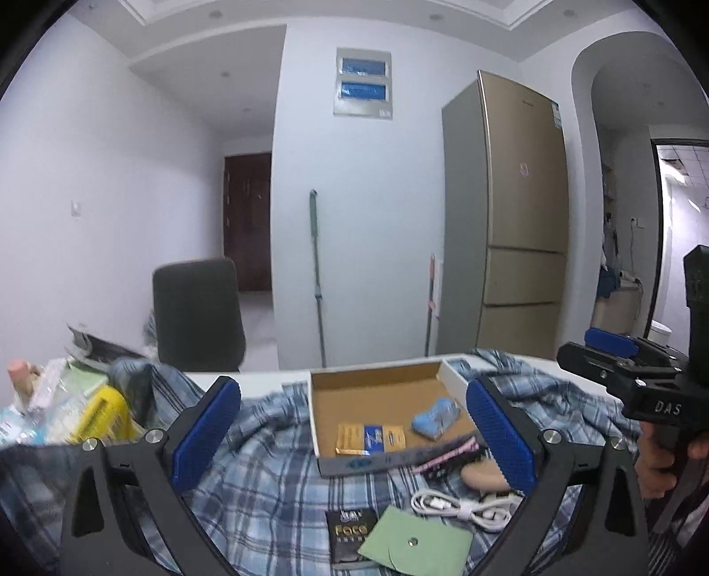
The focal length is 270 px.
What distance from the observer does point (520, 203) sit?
95.4 cm

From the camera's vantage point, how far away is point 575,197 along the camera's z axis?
1.117 meters

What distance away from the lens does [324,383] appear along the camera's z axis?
1.428 feet

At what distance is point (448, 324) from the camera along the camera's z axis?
1460 mm

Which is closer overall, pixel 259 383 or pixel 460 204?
pixel 259 383

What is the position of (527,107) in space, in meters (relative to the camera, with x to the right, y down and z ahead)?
(0.803, -0.888, 0.833)

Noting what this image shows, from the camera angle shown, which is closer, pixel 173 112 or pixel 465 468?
pixel 465 468

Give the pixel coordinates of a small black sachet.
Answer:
(350,534)

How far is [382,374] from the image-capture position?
17.83 inches

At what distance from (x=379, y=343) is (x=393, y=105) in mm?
1400

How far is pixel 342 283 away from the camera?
4.844 feet

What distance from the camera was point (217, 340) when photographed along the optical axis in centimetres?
102.9

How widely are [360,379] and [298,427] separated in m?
0.137

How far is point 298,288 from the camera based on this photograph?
1.455 meters

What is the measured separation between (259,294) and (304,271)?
283.4 centimetres

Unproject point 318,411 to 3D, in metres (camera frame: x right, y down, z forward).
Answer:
(-0.054, 0.171, 0.389)

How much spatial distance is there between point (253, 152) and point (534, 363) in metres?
4.259

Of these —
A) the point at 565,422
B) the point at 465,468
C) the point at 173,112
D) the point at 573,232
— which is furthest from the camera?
the point at 173,112
